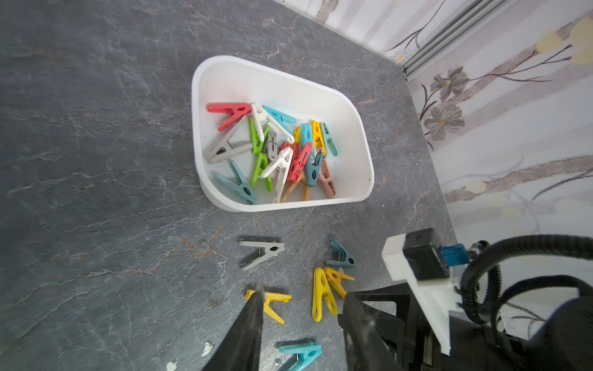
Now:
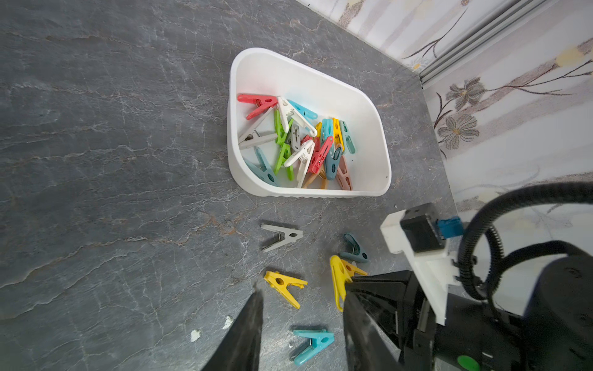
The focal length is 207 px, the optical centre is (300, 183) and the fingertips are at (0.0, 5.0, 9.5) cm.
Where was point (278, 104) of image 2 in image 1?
[252, 111]
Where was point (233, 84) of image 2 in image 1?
[194, 98]
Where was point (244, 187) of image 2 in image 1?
[218, 205]
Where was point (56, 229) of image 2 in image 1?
[3, 274]
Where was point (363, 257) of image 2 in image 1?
[350, 262]
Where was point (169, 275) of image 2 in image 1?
[138, 308]
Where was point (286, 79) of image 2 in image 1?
[259, 85]
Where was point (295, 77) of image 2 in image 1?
[268, 82]
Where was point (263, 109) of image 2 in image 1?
[236, 118]
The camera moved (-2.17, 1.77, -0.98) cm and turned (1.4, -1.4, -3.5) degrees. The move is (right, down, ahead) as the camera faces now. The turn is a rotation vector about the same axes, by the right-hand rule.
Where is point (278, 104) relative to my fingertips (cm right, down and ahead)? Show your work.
Match in image 1: (252, 111)
Lens distortion: small
With the camera's turn undone = (252, 111) rotated by (-1.4, 1.4, 3.5) degrees = (262, 114)
Disparity in x = 262 − 278 = -16 px
Pixels from centre = 262 − 300 = -38 px
Depth = (focal length × move right − pixels from centre × move ahead) / disparity = (207 × (-2.17) − (-38) × (-0.98)) / (-16) = (-449.19 − 37.24) / (-16) = -486.43 / (-16) = 30.4 cm
Right of the camera ≈ -3.4 cm
Down from the camera ≈ -10.9 cm
From the fingertips = (right, down, depth) − fingertips = (-3.4, -10.9, 30.4) − (0.0, 5.0, 9.5) = (-3.4, -15.9, 20.9) cm
Between the fingers? no
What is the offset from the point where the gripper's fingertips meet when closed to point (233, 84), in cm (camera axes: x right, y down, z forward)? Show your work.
Match in image 1: (194, 98)
Lens distortion: small
With the camera's turn undone = (194, 98) rotated by (-1.4, 1.4, 3.5) degrees = (206, 99)
Disparity in x = 206 − 233 = -27 px
Pixels from centre = 206 − 300 = -94 px
Depth = (focal length × move right − pixels from centre × move ahead) / disparity = (207 × (-2.17) − (-94) × (-0.98)) / (-27) = (-449.19 − 92.12) / (-27) = -541.31 / (-27) = 20.0 cm
Right of the camera ≈ -6.6 cm
Down from the camera ≈ -8.9 cm
From the fingertips = (right, down, depth) − fingertips = (-6.6, -8.9, 20.0) − (0.0, 5.0, 9.5) = (-6.6, -13.9, 10.5) cm
Between the fingers? no
